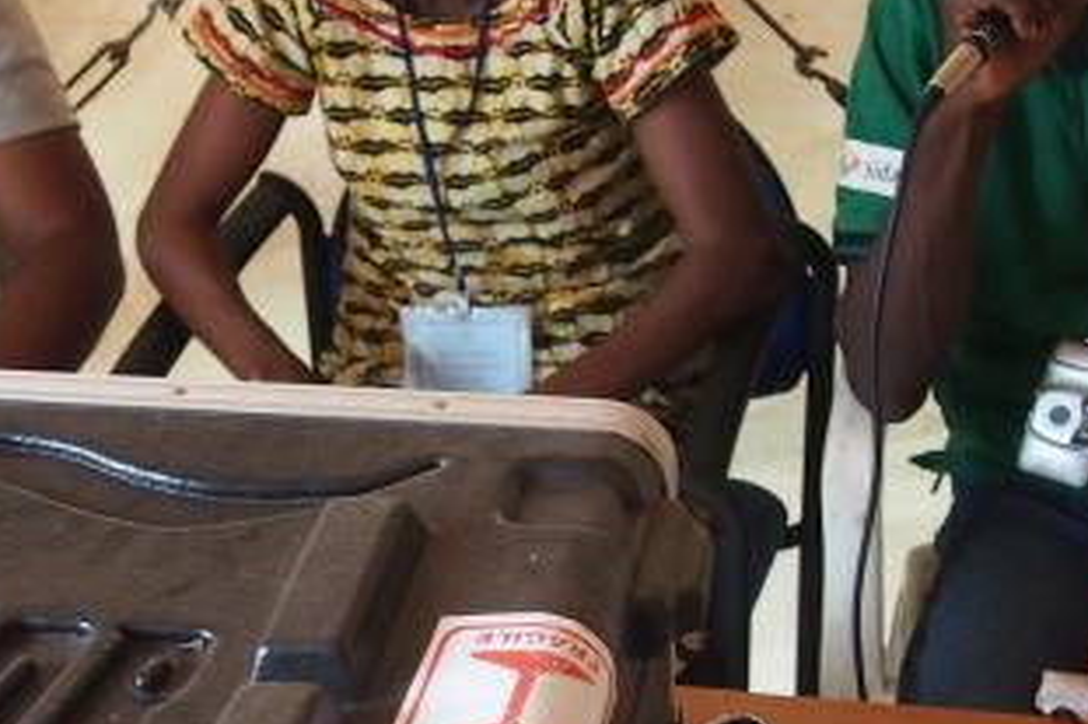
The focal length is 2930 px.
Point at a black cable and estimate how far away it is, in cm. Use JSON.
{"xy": [879, 407], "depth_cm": 163.6}
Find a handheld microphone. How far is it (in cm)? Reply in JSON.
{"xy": [995, 22], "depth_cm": 157.6}
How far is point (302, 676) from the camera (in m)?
0.957
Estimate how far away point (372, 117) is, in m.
1.831
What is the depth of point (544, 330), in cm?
186.6
